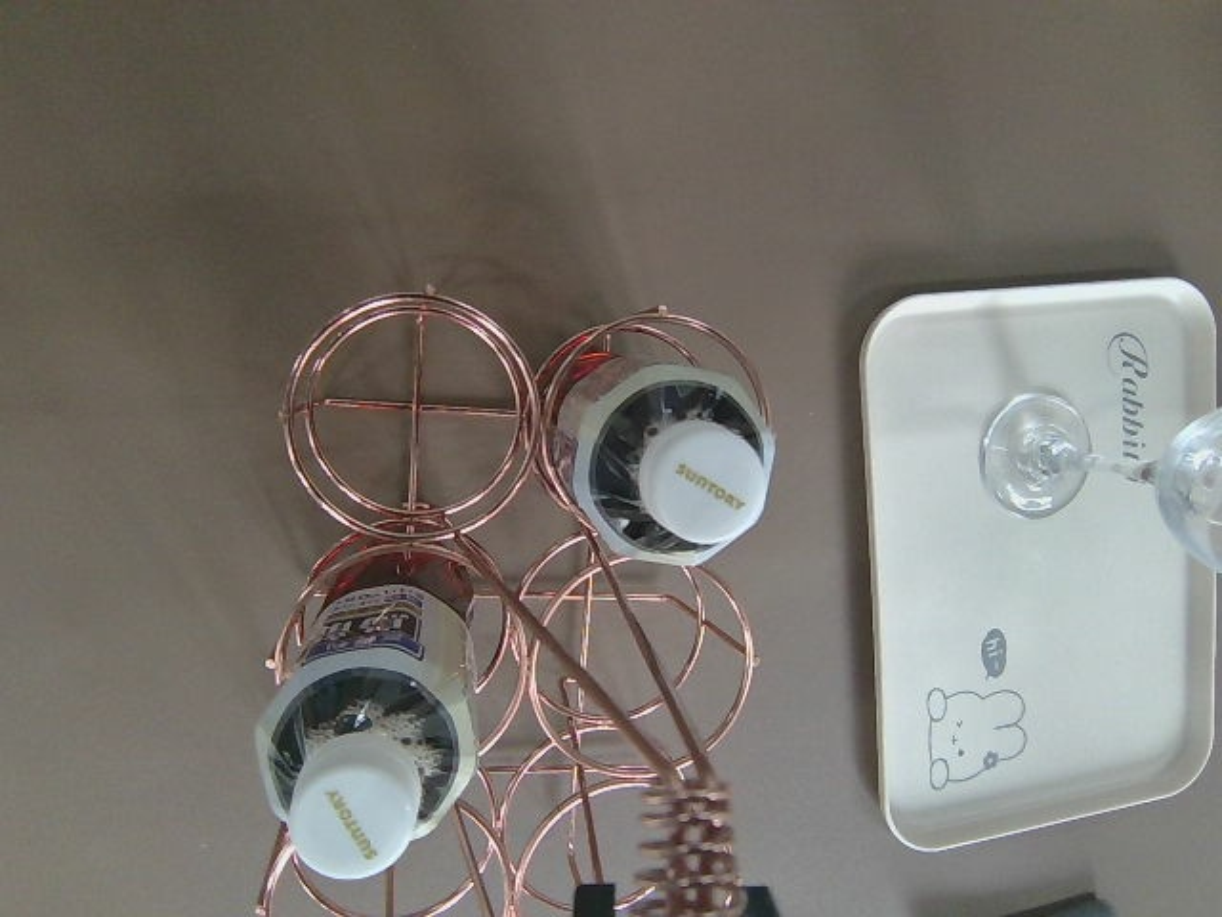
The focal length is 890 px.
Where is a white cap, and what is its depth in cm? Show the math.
Location: (354, 810)
Endpoints: (343, 877), (365, 732)
Size in pixels = √((365 - 343)² + (877 - 732)²) = 147 px
Physical size ≈ 3.5 cm
Depth = focal length · physical size / size in pixels = 890 · 3.5 / 147 = 21.2 cm
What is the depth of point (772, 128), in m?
0.444
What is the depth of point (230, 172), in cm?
39.0
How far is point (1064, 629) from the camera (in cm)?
51.1
